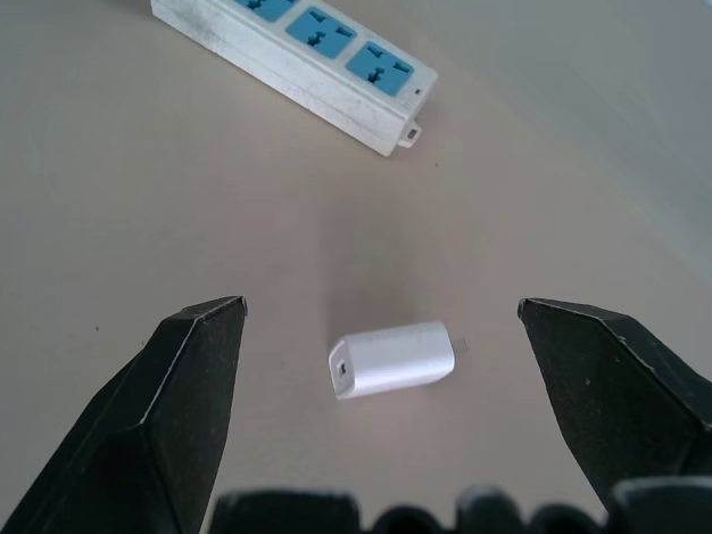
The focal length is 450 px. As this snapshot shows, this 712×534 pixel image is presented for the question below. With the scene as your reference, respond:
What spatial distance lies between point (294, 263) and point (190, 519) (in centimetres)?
17.6

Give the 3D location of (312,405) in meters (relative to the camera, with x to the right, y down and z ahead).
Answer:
(-0.020, 0.065, 0.209)

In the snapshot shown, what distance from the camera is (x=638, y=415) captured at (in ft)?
0.22

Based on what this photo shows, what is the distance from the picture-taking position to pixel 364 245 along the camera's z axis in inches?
10.19

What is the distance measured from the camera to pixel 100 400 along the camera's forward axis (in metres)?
0.06

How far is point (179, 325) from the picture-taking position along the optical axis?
0.243ft

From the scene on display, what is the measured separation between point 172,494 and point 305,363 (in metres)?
0.15

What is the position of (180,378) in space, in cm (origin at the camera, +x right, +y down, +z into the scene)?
(-2.6, 1.7, 6.6)

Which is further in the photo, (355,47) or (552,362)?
(355,47)

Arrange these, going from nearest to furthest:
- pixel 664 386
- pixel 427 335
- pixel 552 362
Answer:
pixel 664 386 → pixel 552 362 → pixel 427 335

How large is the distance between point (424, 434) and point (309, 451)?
0.06m

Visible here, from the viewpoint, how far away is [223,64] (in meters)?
0.28

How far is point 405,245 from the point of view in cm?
26.8

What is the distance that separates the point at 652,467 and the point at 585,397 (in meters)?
0.01

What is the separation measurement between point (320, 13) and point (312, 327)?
0.19 meters

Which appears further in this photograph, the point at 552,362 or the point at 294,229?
the point at 294,229

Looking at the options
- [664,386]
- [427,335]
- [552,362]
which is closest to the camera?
[664,386]

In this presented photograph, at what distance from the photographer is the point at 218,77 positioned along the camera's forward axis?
276mm

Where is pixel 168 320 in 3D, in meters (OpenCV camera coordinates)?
(-0.032, 0.009, 0.075)

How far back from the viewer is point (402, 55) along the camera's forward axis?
11.03 inches

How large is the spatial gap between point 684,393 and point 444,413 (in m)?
0.17

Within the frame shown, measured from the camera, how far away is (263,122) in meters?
0.27

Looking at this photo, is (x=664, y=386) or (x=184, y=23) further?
(x=184, y=23)
